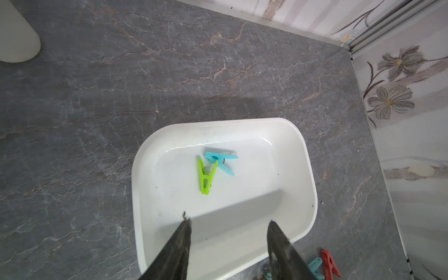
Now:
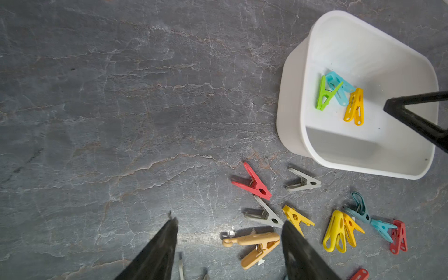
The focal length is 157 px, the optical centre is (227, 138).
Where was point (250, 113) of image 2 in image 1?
[120, 239]
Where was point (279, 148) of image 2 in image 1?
hidden
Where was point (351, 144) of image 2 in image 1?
[253, 206]
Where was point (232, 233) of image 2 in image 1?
out of view
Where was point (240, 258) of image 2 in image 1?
out of view
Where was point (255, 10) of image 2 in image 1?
[100, 127]
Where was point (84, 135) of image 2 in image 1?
out of view
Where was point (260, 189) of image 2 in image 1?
out of view
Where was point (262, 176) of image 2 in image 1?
out of view
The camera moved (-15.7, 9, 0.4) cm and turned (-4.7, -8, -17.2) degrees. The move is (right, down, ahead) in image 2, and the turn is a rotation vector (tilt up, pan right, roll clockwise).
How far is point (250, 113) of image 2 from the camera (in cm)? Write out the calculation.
Same point in image 1: (120, 239)
Lens distortion: small, but non-square pixels can throw off triangulation
Depth by eye ≈ 20.9 cm
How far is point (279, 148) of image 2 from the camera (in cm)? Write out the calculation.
Same point in image 1: hidden, so can't triangulate
Depth by eye ≈ 22.1 cm
